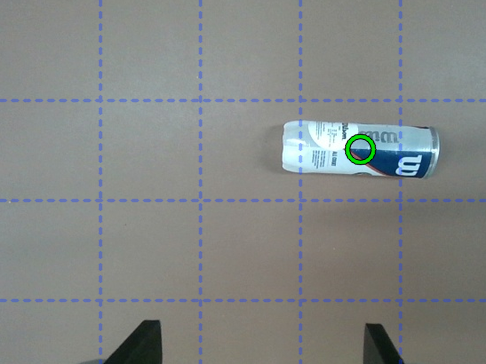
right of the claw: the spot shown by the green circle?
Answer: Yep
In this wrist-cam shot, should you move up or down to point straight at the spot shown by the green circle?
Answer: up
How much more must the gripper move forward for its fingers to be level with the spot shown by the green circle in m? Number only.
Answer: 0.319
